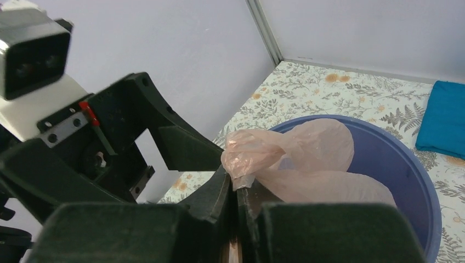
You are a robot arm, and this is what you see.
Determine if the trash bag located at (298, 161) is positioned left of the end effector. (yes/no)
No.
